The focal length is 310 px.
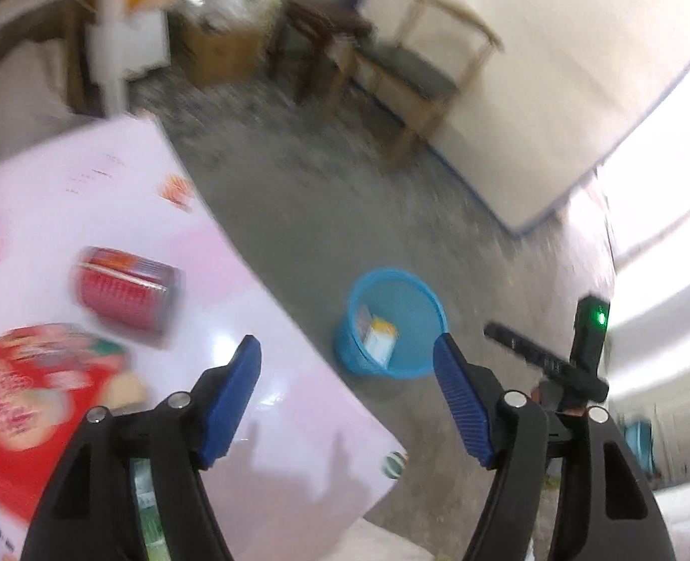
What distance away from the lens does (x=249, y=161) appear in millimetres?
1005

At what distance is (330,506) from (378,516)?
22.90 inches

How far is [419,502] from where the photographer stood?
69.8 centimetres

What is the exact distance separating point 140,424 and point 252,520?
9.65 inches

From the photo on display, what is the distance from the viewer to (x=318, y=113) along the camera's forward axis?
1.252m

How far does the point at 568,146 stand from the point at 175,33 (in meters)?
1.909

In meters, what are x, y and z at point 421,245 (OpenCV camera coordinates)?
(0.280, -0.129, 1.106)

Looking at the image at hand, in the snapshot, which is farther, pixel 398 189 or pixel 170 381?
pixel 398 189

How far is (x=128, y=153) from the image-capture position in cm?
33.6

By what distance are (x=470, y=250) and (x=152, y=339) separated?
1192 mm

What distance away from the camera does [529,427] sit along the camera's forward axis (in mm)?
63

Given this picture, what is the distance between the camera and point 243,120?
1.084 meters

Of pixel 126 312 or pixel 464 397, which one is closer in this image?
pixel 464 397

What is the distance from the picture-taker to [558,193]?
109.4 centimetres

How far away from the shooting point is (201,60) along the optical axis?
3.160 ft

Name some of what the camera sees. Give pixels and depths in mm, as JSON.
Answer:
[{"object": "desk", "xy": [227, 295], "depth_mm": 315}]

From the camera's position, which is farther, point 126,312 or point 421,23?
point 421,23

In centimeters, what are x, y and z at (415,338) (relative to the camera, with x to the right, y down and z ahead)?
(18.1, 15.1, 77.7)
